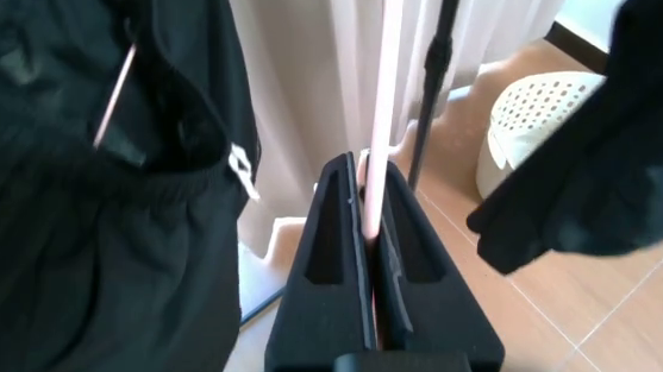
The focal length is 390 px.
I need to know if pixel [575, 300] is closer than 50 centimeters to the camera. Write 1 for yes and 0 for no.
0

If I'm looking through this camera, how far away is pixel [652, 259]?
~112.3 centimeters.

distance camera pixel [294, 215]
~126.2 centimeters.

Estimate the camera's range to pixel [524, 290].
~112.7 centimeters.

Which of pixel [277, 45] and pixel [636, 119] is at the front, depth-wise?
Pixel [636, 119].

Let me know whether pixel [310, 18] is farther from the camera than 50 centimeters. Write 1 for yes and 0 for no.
1

